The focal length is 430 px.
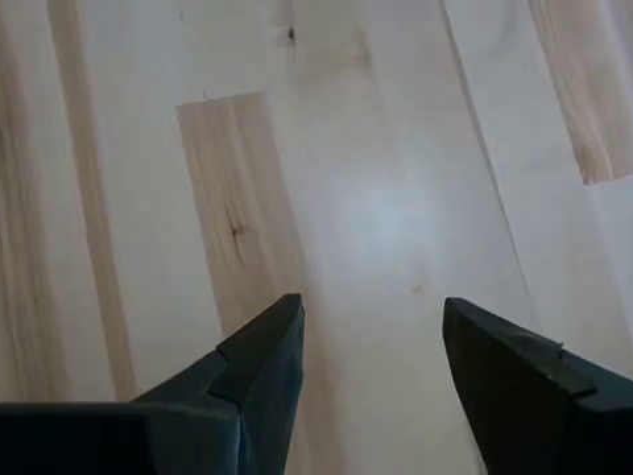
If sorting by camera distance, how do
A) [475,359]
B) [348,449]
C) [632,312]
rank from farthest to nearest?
[632,312] → [348,449] → [475,359]

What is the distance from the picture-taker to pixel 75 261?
0.171 metres

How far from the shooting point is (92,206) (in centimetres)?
17.5

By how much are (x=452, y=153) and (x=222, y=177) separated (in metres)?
0.103

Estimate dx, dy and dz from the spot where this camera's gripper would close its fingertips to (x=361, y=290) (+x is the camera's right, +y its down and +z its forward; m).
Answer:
(0.004, 0.003, 0.072)

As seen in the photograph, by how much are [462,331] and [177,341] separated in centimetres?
11.9

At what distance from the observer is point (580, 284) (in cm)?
19.0

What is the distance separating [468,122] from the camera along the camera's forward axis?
7.74 inches

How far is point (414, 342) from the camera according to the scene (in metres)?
0.179

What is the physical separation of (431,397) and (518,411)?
11.5 centimetres

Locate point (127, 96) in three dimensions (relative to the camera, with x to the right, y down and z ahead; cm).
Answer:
(-7.9, -5.9, 18.3)

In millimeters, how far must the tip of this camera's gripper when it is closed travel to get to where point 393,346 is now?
76

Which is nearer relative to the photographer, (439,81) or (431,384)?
(431,384)

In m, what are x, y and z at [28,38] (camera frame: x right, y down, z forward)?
(-0.120, -0.083, 0.183)

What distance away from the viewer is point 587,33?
0.690ft

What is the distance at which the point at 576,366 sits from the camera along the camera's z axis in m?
0.066

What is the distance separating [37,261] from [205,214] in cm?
6.6

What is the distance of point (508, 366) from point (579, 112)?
7.19 inches

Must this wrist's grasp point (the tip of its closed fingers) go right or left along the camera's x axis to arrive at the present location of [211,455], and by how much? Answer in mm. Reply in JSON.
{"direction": "left", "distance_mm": 28}

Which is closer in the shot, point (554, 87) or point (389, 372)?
point (389, 372)

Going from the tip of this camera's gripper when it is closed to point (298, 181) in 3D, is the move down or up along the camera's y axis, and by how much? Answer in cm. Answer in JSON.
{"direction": "up", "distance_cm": 4.3}

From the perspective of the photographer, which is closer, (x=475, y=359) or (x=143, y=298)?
(x=475, y=359)

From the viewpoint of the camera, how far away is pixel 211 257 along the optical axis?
0.579 feet

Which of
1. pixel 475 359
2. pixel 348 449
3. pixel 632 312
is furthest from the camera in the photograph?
pixel 632 312

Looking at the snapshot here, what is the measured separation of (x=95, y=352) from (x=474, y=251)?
6.32 inches

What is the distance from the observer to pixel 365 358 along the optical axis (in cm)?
17.6

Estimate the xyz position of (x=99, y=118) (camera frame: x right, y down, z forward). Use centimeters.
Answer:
(-9.0, -4.9, 18.1)
